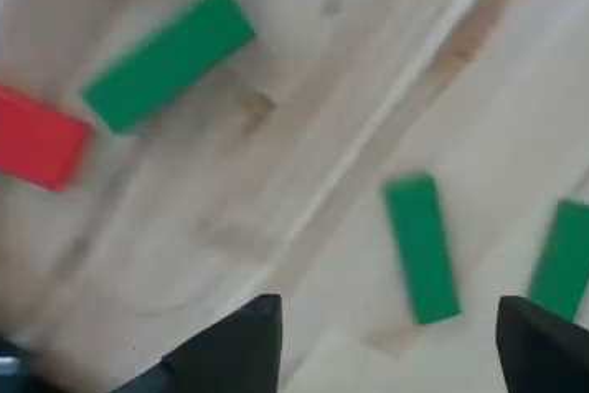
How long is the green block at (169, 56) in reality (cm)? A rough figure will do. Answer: At its longest, the green block at (169, 56) measures roughly 7 centimetres.
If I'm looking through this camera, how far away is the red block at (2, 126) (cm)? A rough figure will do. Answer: The red block at (2, 126) appears at a camera distance of 22 centimetres.
